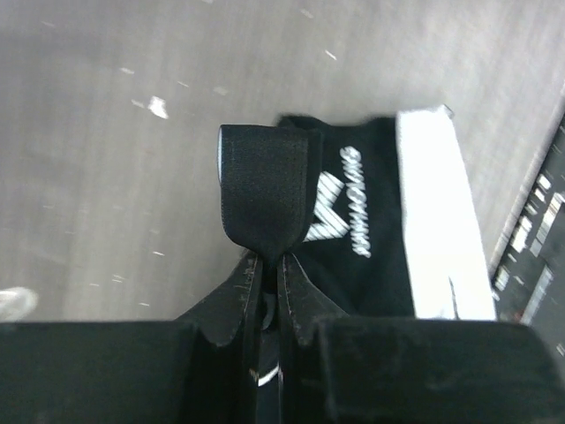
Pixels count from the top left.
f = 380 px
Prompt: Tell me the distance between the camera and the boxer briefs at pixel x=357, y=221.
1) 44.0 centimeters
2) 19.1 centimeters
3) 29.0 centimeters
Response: 2

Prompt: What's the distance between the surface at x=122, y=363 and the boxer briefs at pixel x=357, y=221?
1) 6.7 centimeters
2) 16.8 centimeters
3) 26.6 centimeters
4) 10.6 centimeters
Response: 2

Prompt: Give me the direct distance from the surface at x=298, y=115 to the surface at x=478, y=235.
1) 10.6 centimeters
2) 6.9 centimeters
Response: 1

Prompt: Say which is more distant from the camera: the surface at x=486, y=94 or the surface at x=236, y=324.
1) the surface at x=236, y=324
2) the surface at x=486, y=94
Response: 2

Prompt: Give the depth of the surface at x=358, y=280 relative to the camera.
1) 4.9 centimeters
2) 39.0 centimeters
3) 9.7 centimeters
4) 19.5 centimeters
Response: 4

